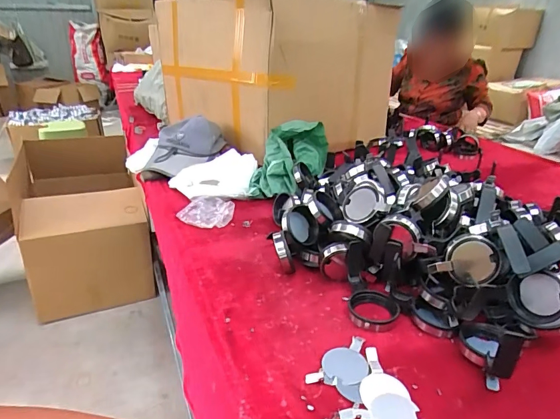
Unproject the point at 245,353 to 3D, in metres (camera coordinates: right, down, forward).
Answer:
(-0.042, 0.175, 0.486)

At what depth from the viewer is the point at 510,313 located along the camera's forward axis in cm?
52.0

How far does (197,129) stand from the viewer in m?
1.021

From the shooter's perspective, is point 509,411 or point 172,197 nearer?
point 509,411

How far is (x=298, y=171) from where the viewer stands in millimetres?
877

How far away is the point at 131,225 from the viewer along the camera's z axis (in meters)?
1.434

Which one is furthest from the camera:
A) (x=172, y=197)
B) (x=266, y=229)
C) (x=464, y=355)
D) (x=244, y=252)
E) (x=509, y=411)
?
(x=172, y=197)

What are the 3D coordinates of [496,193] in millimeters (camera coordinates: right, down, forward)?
(355, -27, 653)

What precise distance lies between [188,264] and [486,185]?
0.501m

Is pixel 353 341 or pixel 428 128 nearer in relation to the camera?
pixel 353 341

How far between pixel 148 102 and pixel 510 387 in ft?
4.594

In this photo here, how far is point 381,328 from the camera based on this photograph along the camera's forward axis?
20.86 inches

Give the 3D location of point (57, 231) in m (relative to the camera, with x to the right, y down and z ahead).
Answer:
(-0.784, 0.079, 1.408)

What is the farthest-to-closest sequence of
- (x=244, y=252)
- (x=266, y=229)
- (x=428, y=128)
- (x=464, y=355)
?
(x=428, y=128) → (x=266, y=229) → (x=244, y=252) → (x=464, y=355)

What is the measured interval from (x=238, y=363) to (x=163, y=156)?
662mm

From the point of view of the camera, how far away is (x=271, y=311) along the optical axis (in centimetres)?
55.8

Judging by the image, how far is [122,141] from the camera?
68.99 inches

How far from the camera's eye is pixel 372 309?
56.8cm

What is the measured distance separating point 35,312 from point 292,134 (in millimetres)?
1138

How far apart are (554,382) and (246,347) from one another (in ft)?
1.195

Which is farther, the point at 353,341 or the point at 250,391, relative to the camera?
the point at 353,341

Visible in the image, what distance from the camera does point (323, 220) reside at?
65.5 cm

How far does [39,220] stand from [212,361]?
46.83 inches
